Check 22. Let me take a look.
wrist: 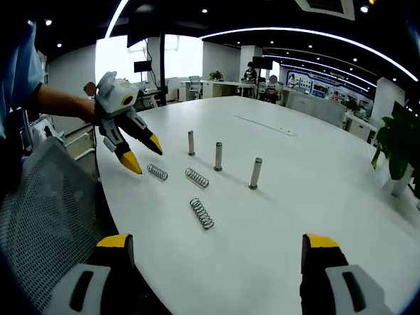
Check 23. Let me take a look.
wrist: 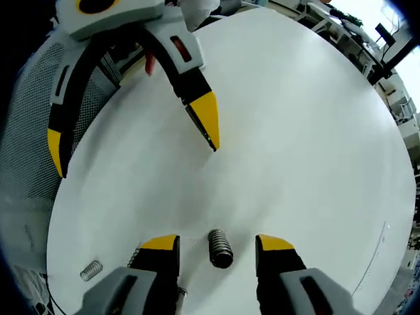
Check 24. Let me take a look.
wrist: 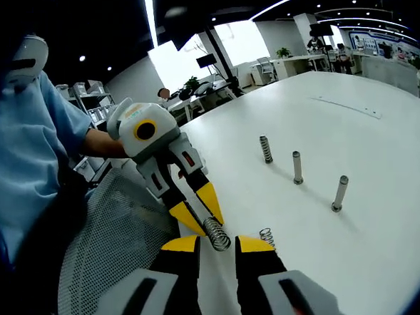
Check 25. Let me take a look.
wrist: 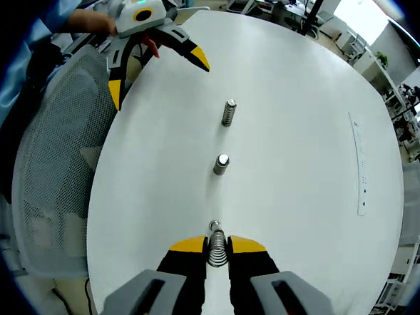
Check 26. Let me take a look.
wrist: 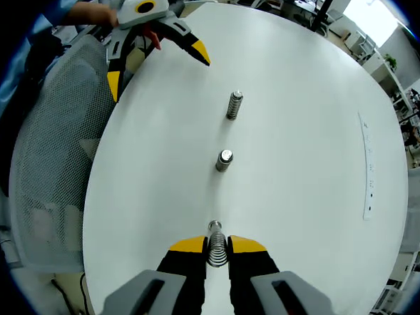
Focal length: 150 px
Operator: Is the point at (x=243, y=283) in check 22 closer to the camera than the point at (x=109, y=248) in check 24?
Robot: yes
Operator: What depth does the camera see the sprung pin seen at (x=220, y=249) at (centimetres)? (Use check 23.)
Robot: 8.4
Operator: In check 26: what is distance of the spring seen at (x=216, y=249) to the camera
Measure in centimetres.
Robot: 9.0
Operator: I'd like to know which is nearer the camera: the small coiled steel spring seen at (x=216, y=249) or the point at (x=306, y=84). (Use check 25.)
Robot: small coiled steel spring seen at (x=216, y=249)
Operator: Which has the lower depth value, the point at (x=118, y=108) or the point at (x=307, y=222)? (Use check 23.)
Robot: point at (x=307, y=222)
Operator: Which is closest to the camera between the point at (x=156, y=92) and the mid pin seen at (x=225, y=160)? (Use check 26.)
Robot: mid pin seen at (x=225, y=160)
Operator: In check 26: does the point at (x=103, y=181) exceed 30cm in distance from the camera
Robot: no
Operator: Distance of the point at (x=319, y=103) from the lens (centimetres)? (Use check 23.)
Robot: 18.2
